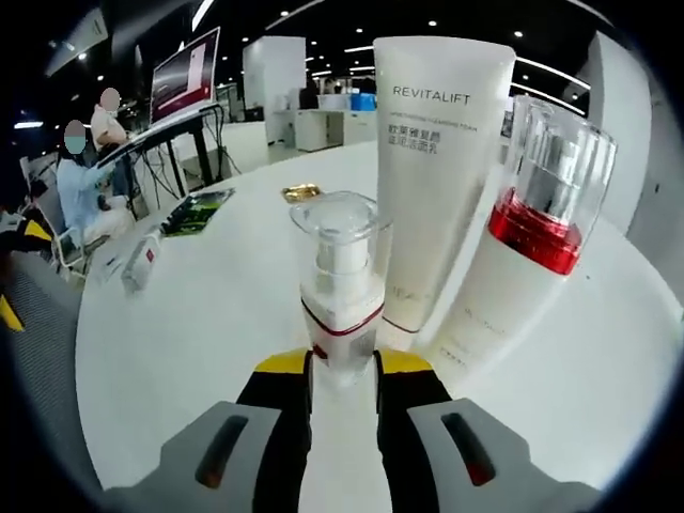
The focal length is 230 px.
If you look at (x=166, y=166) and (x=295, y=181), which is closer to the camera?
(x=295, y=181)

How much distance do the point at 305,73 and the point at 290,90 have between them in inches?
22.56

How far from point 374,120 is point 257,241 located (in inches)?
104.77

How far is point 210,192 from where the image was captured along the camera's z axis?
40.2 cm

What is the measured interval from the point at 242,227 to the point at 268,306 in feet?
0.504

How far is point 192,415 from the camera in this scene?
10.3cm

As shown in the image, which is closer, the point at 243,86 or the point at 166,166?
the point at 166,166

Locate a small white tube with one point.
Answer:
(139, 267)

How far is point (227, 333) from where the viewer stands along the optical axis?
0.164m

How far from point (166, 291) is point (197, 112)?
0.428 m

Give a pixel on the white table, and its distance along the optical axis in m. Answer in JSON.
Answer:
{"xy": [203, 331], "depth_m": 0.163}

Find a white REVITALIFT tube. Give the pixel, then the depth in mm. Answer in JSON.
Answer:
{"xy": [436, 160], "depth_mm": 77}

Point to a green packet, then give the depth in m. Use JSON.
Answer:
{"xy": [196, 211], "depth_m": 0.340}

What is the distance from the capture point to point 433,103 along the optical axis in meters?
0.067

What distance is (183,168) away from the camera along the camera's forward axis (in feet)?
4.391

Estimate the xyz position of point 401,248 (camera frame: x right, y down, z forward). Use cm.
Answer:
(2.8, -0.2, 10.7)

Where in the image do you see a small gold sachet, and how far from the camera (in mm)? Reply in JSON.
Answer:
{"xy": [301, 192], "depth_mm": 377}

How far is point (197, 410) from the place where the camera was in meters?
0.107

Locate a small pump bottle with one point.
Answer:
(341, 294)

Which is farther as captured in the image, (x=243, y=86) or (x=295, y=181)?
(x=243, y=86)

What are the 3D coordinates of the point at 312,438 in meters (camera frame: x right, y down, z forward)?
(-0.020, 0.116, 0.105)

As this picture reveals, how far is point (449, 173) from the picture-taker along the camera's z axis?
76 millimetres

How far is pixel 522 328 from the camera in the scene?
6.7 cm
